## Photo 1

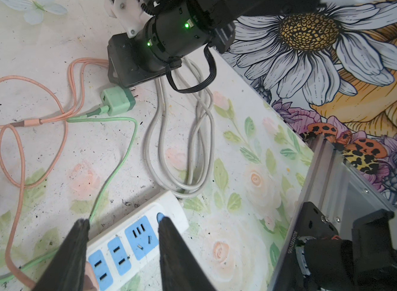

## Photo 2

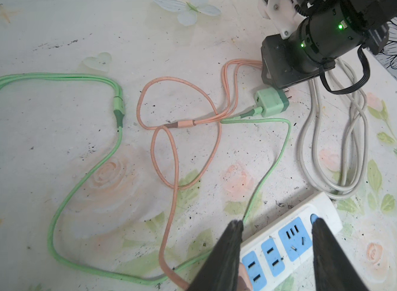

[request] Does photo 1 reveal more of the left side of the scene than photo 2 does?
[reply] no
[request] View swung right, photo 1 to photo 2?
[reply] no
